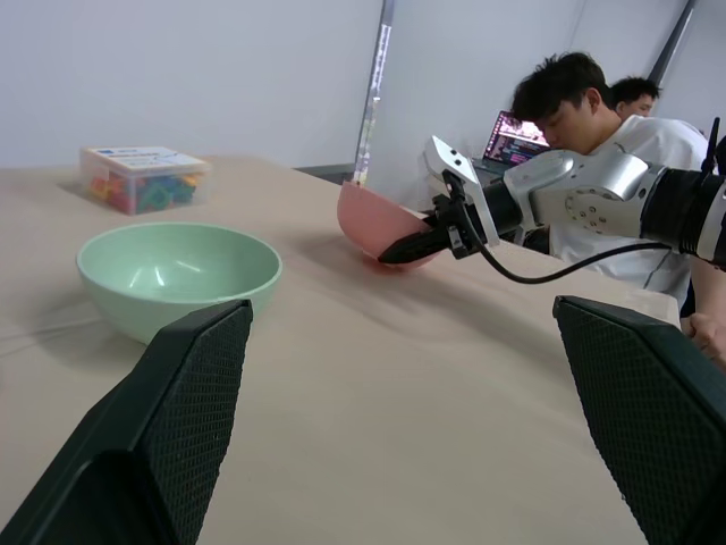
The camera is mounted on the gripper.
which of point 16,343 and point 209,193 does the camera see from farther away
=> Point 209,193.
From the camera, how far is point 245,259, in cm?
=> 36.4 centimeters.
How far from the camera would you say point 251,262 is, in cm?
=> 36.0 centimeters.
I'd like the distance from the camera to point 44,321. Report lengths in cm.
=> 30.9 centimeters.
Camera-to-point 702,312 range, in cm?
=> 88.2 centimeters.
